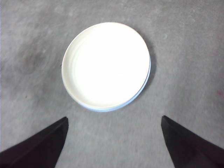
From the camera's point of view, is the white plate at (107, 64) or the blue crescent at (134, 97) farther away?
white plate

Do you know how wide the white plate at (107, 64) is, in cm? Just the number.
20.8

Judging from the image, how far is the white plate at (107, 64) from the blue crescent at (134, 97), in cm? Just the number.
11.1

